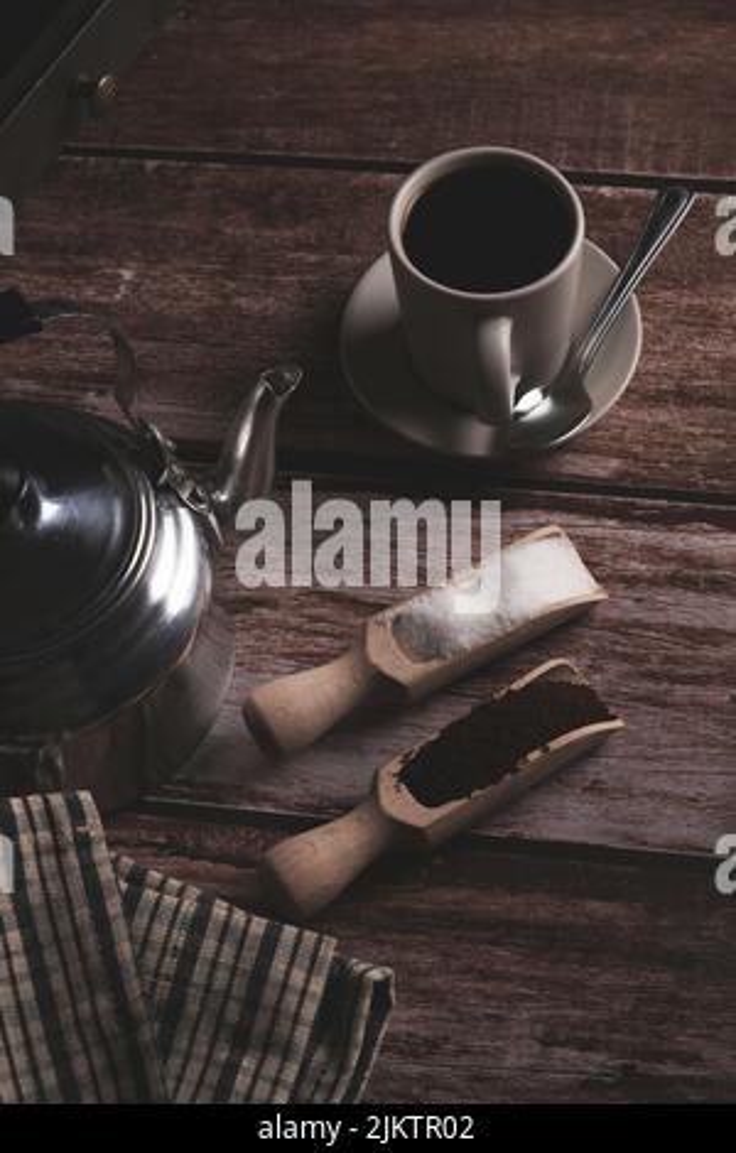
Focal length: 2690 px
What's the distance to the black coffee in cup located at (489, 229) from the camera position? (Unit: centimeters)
113.2cm.

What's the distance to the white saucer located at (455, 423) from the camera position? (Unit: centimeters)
116.6cm.

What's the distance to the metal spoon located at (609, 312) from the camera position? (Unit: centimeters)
116.9cm.

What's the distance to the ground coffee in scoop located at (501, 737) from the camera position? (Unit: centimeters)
108.9cm.

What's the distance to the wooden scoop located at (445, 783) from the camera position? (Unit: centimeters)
108.2cm.

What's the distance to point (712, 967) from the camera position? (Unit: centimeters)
106.2cm.

